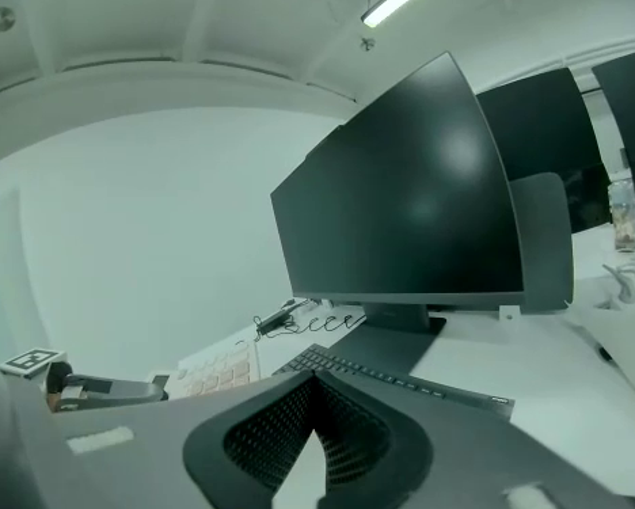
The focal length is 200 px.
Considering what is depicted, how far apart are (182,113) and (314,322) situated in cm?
188.3

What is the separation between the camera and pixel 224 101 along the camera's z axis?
1557 millimetres

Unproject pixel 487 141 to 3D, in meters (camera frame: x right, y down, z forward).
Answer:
(0.177, -0.123, 0.166)

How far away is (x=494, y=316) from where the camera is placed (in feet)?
1.023

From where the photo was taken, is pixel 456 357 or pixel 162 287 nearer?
pixel 456 357

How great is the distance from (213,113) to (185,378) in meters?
2.002

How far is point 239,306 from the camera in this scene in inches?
52.31

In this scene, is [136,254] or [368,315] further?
[136,254]

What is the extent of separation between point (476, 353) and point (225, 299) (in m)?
1.366

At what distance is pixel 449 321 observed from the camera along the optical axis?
14.39 inches

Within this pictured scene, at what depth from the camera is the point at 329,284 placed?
1.407 feet

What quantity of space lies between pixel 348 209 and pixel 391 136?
0.442ft

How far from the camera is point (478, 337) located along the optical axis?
0.285 metres

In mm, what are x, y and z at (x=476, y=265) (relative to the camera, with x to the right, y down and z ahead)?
(181, 9, 197)

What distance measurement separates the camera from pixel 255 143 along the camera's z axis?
63.99 inches

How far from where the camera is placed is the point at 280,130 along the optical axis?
5.848ft

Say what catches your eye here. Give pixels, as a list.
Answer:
- calculator (216, 368)

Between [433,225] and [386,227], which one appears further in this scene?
[386,227]
